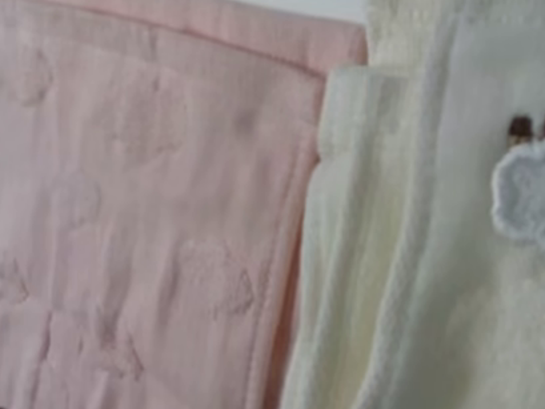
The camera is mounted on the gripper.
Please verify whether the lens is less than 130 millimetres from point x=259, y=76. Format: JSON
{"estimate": false}
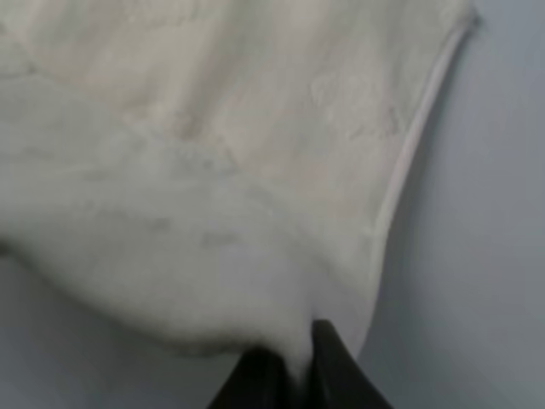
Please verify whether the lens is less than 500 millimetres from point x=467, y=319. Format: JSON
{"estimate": true}
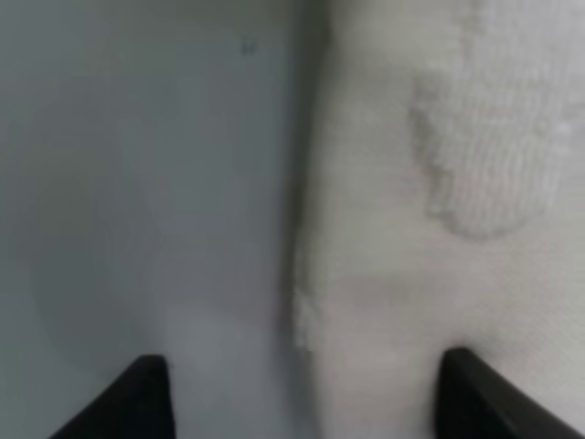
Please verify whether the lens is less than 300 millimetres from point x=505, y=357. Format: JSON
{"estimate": true}
